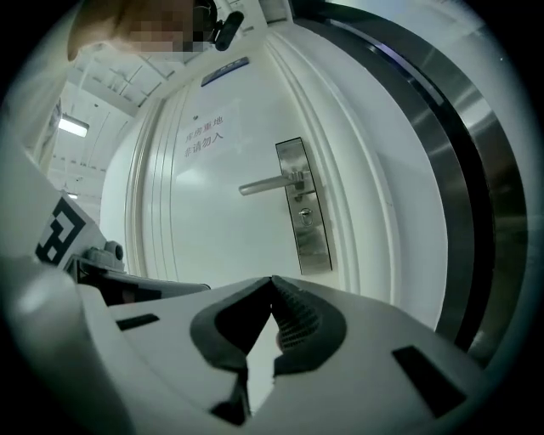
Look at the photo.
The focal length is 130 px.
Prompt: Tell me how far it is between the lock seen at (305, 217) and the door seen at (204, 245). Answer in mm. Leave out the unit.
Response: 292

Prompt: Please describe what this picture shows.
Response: A wide-angle view past a gripper shows a closed white door with a metal lever handle and red lettering, with ceiling lights visible to the upper left.

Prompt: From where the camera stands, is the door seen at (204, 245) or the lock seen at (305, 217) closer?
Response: lock

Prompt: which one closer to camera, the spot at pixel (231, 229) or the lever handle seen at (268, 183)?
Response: lever handle seen at (268, 183)

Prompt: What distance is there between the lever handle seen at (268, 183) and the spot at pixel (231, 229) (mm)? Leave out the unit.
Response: 161

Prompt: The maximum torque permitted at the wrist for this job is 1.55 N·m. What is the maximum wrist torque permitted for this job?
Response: 1.55 N·m

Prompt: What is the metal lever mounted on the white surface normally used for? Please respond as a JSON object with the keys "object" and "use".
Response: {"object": "door handle", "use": "opening and closing a door"}

